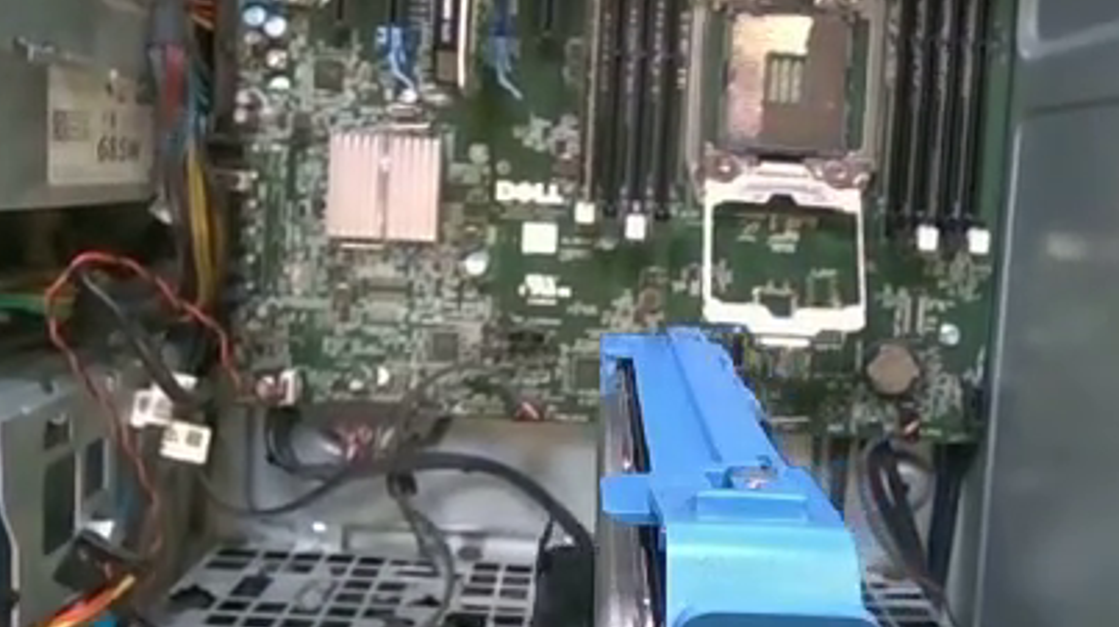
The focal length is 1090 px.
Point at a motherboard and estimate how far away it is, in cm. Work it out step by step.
Position in the image: (615, 6)
Edge pixels: (223, 34), (1006, 66)
Span in pixels = √((1006 − 223)² + (66 − 34)²) = 784 px
Physical span ≈ 31.4 cm
Distance from the camera = focal length × physical span ÷ span in pixels = 1090 × 31.4 ÷ 784 = 43.7 cm
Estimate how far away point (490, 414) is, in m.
0.448
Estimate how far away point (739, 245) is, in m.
0.444
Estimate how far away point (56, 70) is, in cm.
33.2
